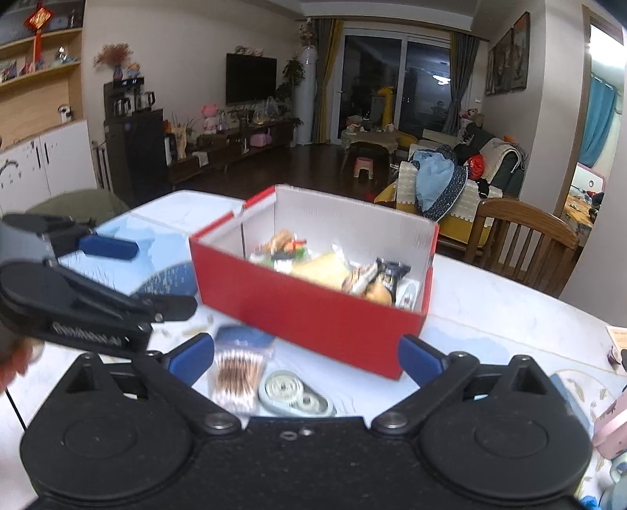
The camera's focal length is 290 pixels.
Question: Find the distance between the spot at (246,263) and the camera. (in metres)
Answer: 0.297 metres, roughly.

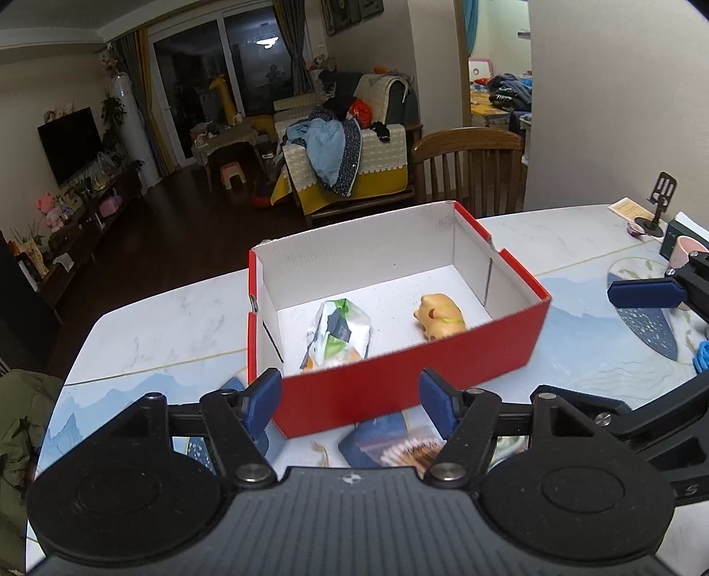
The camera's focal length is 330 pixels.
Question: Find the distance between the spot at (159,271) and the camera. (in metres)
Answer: 2.038 metres, roughly.

